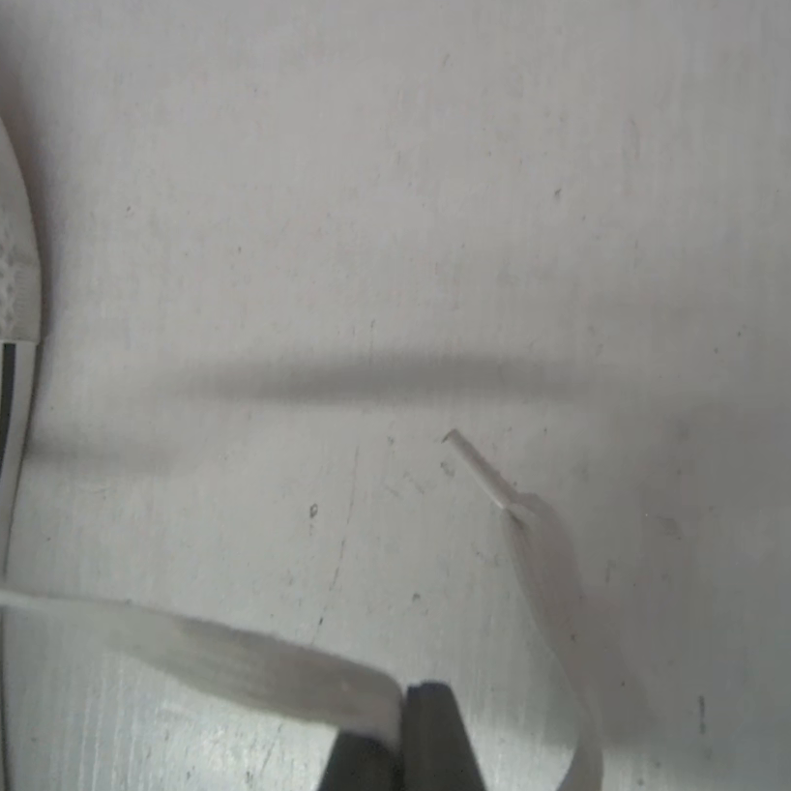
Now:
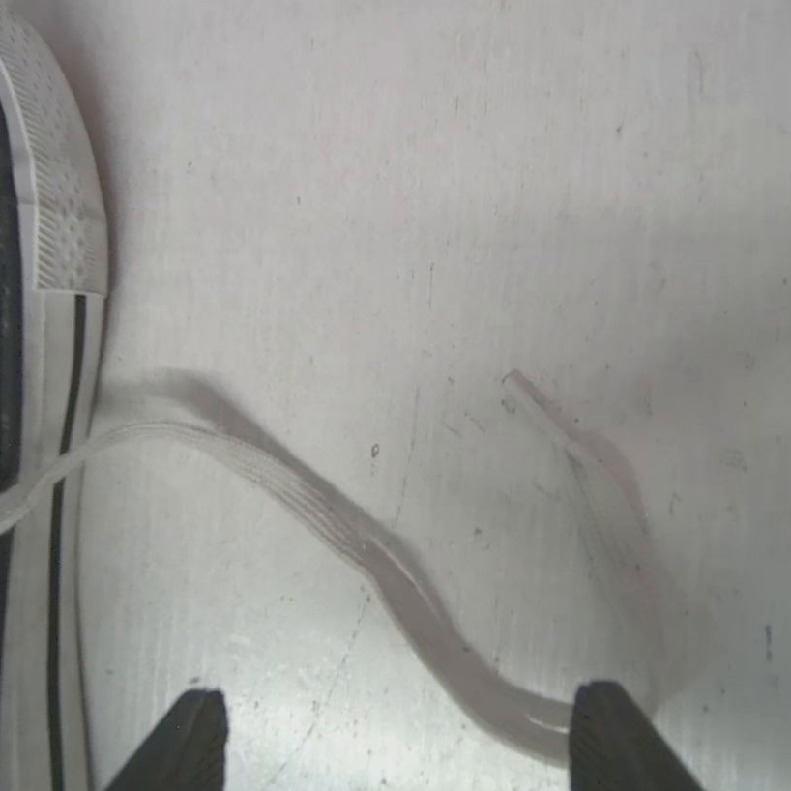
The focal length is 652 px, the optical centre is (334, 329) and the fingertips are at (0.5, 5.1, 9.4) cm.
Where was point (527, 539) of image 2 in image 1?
[465, 604]
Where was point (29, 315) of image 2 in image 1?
out of view
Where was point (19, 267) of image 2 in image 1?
out of view
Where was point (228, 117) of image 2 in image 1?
[169, 162]
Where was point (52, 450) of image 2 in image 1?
out of view
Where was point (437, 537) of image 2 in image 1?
[375, 602]
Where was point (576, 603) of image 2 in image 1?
[513, 671]
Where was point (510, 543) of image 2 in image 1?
[448, 609]
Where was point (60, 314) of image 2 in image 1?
out of view
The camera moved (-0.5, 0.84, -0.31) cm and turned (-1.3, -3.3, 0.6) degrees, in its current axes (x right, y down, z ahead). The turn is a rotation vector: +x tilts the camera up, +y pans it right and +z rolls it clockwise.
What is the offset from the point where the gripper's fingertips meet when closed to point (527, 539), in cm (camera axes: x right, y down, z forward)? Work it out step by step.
Match in image 1: (465, 604)
Lens distortion: small
With the camera's turn undone = (465, 604) rotated by (1.3, 3.3, -0.6) degrees = (506, 589)
Shift in y = 589 − 539 = 50 px
Pixels from centre = 589 − 329 = 260 px
Depth = (focal length × move down − pixels from centre × move ahead) / shift = (652 × 0.84 − 260 × (-0.31)) / 50 = (547.68 − (-80.6)) / 50 = 628.28 / 50 = 12.6 cm
Right of the camera ≈ 3.7 cm
Down from the camera ≈ 3.8 cm
Offset = (right, down, depth) − fingertips = (3.7, 3.8, 12.6) − (0.5, 5.1, 9.4) = (3.2, -1.3, 3.2) cm
Is that point where the fingertips would close? no
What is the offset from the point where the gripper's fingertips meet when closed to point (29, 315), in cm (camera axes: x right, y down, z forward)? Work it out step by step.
Match in image 1: out of view, so can't triangulate
Depth ≈ 16.0 cm
Right of the camera = (x − centre x) × depth / focal length = (29 − 334) × 16.0 / 652 = -7.5 cm
Down from the camera = (y − centre y) × depth / focal length = (315 − 329) × 16.0 / 652 = -0.3 cm
Offset = (right, down, depth) − fingertips = (-7.5, -0.3, 16.0) − (0.5, 5.1, 9.4) = (-8.0, -5.4, 6.6) cm
Is that point where the fingertips would close? no
